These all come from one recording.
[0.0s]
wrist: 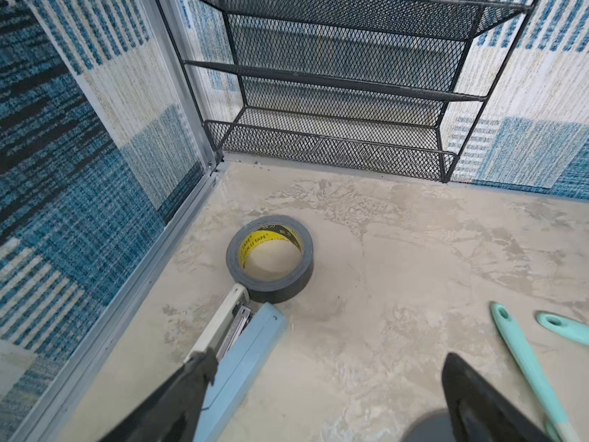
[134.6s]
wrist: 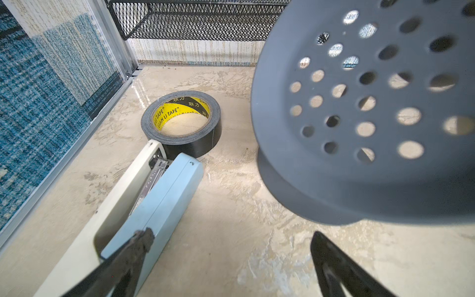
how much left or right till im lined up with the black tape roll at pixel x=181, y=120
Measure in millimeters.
77 mm to the left
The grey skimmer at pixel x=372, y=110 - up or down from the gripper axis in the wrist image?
up
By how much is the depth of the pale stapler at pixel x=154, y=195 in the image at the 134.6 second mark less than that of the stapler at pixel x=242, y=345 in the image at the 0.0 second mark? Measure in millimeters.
84 mm
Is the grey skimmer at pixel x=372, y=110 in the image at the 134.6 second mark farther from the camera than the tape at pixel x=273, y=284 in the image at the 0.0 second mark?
no
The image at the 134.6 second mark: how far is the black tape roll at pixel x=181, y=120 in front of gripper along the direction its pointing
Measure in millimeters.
190 mm
